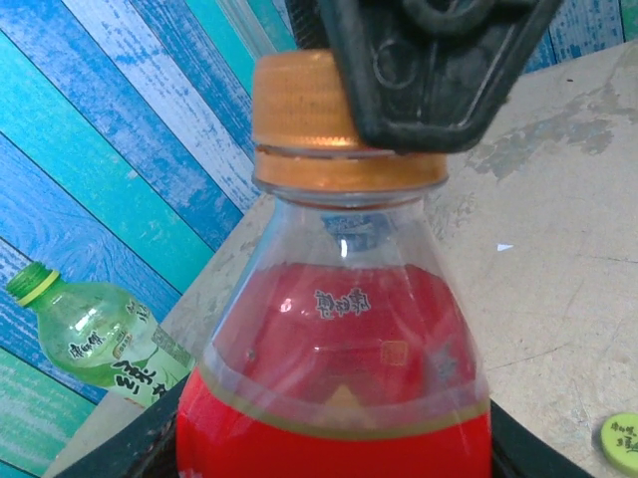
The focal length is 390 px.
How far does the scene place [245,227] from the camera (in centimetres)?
67.7

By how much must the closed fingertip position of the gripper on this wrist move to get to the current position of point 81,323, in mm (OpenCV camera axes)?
(-162, 23, 164)

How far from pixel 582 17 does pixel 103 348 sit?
0.69m

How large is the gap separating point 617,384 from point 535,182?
216mm

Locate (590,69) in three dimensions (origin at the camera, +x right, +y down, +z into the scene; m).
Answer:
(0.333, -0.211, 0.475)

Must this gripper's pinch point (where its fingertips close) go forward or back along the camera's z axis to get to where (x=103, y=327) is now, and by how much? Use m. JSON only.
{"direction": "forward", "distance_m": 0.169}

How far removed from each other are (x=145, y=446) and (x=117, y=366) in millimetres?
250

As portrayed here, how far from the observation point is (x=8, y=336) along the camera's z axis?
0.47 meters

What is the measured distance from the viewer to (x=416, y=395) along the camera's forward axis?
0.06m

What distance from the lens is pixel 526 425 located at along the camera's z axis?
0.776ft

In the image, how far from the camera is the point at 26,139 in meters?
0.50

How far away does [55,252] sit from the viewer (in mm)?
510

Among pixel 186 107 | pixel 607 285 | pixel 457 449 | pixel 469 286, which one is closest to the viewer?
pixel 457 449

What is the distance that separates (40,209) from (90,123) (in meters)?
0.14

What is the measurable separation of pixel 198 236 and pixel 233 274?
0.13 m

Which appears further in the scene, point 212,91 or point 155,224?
point 212,91

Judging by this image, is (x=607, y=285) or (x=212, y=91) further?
(x=212, y=91)

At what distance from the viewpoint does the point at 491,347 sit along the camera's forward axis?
28.5 cm

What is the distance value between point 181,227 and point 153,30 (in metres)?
0.33

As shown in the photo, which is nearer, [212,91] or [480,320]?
[480,320]

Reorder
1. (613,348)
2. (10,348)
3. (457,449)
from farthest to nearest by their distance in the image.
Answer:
1. (10,348)
2. (613,348)
3. (457,449)

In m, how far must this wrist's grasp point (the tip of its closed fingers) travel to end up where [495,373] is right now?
0.22

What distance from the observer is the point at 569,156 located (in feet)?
1.26

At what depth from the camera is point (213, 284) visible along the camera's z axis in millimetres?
587

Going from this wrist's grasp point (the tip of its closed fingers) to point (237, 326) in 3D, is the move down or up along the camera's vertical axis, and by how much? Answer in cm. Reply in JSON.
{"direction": "up", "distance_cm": 1.8}

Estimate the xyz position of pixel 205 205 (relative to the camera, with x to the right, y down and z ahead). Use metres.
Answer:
(-0.201, -0.059, 0.681)

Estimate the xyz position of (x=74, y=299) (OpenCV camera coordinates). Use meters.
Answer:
(-0.169, 0.041, 0.264)
